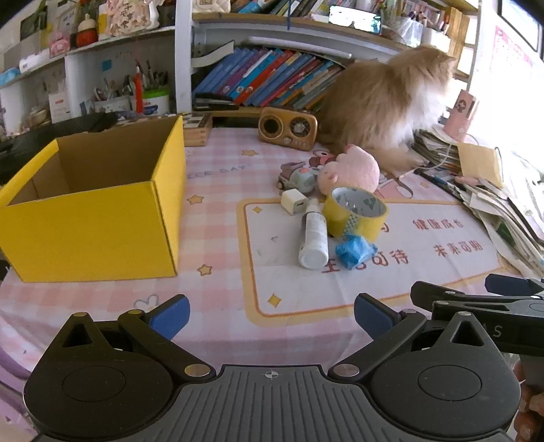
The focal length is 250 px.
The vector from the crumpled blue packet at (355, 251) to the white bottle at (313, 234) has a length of 2.1 inches.
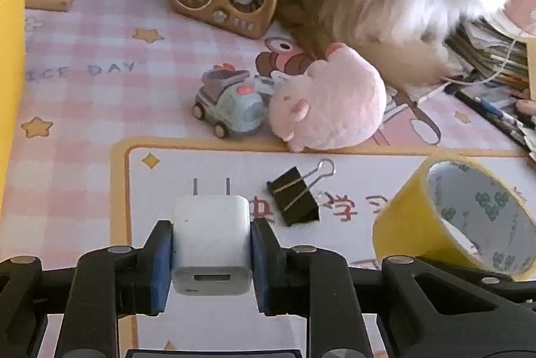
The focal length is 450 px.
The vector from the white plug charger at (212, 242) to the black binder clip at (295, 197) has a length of 7.8 inches.
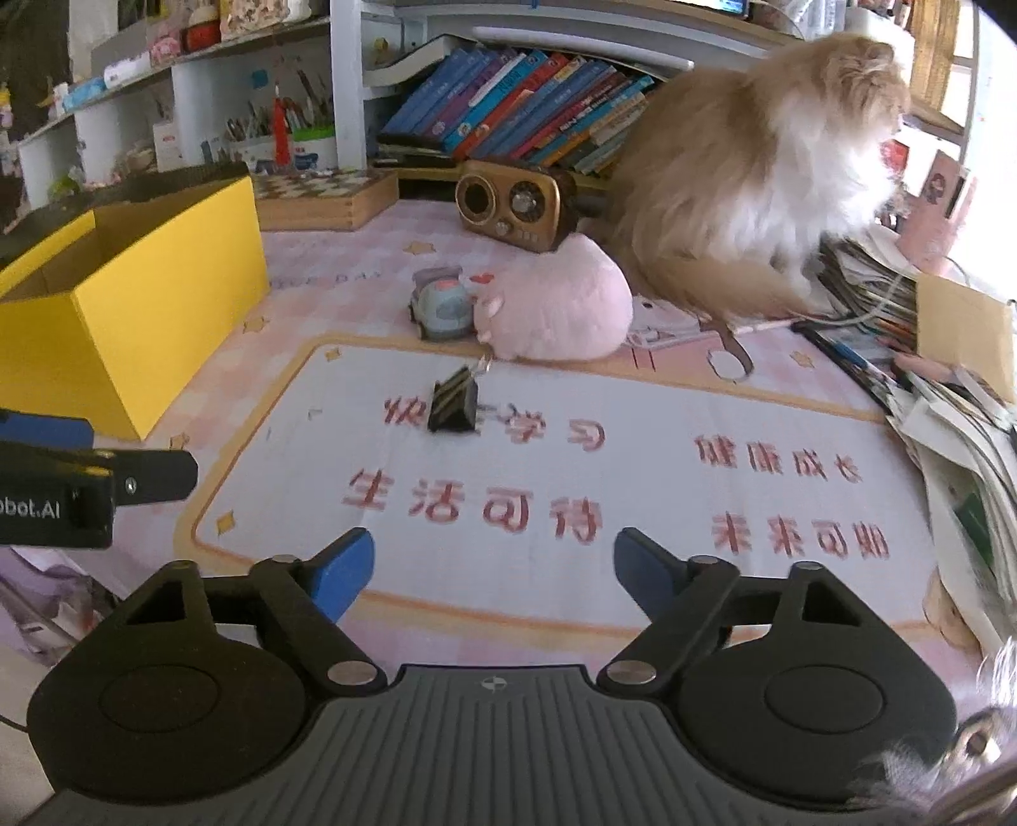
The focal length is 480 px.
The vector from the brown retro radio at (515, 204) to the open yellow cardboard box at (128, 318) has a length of 14.7 inches.
